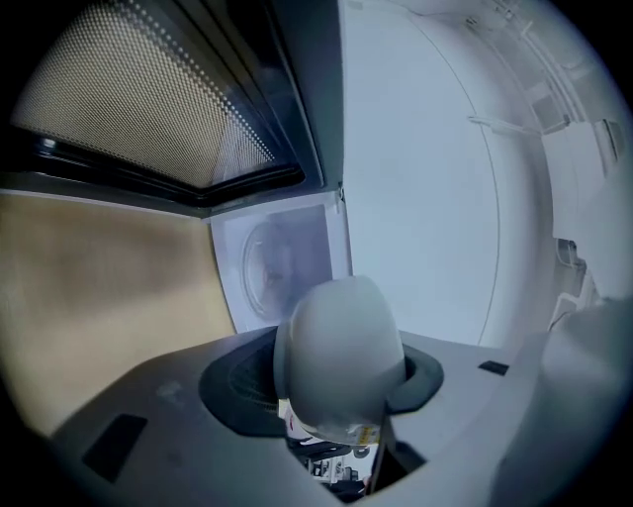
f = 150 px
what is distance of the bowl @ column 338, row 362 to the camera
Answer:
7.1 cm
How far away from the viewer does point column 396, row 364 sit?
Answer:
6.7 cm
Is point column 252, row 223 farther from the camera than point column 205, row 301, or is it the other way around?
Answer:
point column 252, row 223
depth of point column 341, row 258 relative to point column 296, row 334, how much more
Answer:
12.5 cm
depth of point column 226, row 245
Answer:
24.1 cm
What is the depth value of point column 231, row 258?
Answer:
25.2 cm
How far is point column 296, row 334 away from point column 231, row 258?
Answer:
22.4 cm
